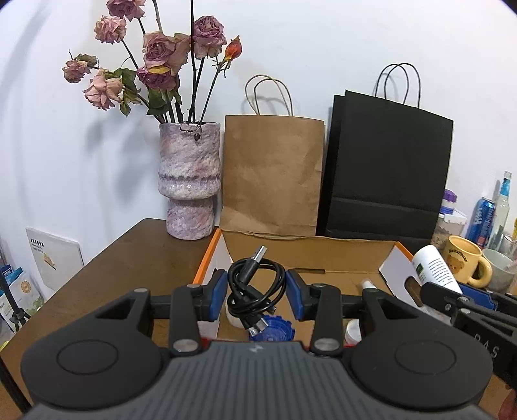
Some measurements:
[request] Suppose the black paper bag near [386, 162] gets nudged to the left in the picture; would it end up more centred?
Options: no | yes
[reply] yes
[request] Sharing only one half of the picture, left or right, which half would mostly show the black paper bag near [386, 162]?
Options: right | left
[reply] right
